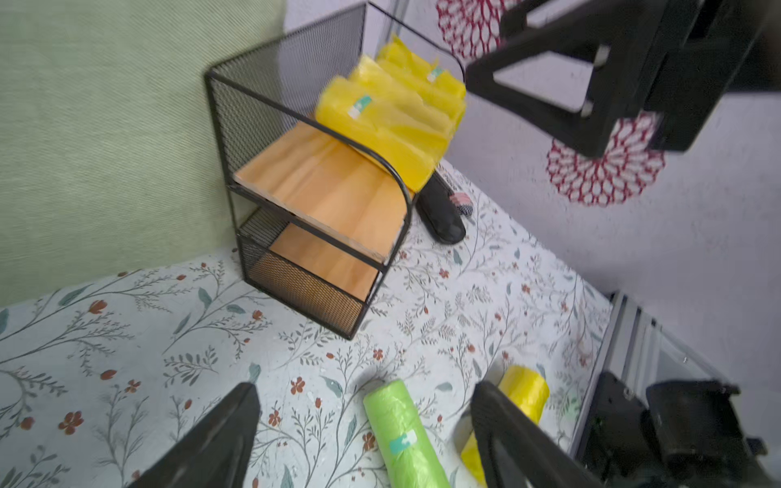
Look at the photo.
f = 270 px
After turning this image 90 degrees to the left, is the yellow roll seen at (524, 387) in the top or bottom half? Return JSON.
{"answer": "top"}
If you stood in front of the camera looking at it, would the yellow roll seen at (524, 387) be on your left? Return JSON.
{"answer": "yes"}
